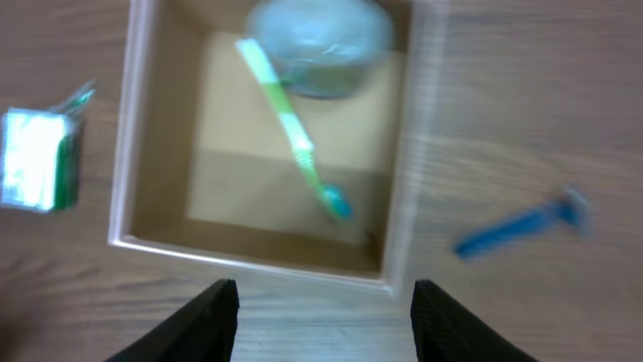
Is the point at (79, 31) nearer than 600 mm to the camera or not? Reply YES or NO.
YES
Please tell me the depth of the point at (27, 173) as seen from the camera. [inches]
11.7 in
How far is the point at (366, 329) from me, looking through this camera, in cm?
30.8 cm
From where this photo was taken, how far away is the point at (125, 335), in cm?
32.4 cm
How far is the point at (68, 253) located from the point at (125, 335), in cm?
10.0 cm
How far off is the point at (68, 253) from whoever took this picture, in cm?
32.5 cm
